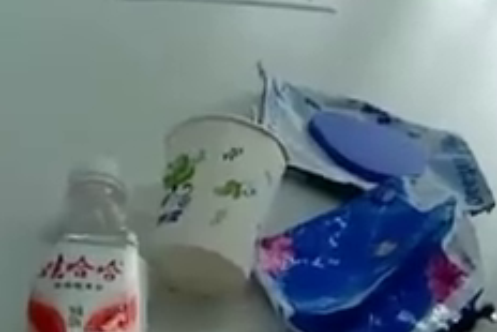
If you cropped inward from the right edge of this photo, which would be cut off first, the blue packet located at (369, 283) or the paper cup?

the blue packet

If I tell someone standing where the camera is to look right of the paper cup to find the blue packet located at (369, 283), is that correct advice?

yes

